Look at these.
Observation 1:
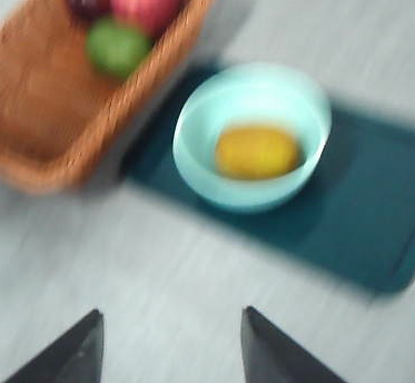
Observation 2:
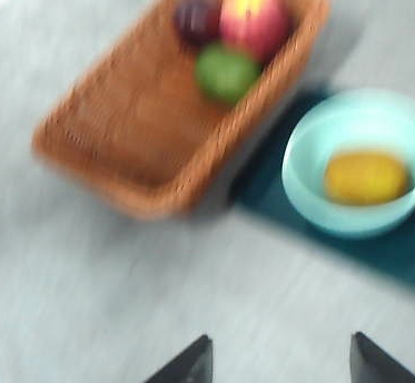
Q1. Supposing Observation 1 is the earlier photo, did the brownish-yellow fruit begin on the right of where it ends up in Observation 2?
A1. No

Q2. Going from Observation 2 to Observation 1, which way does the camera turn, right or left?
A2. Right

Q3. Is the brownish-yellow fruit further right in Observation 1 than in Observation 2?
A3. No

